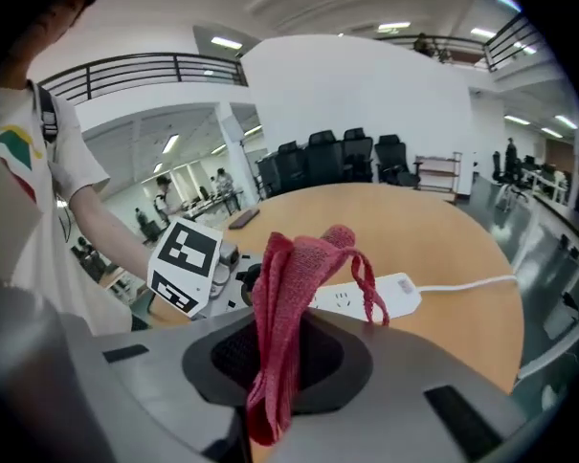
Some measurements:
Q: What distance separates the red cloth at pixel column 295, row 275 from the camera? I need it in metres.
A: 0.084 m
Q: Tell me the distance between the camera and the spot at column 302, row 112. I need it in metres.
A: 2.324 m
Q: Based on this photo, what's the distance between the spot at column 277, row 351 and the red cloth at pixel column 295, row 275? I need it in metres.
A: 0.050 m
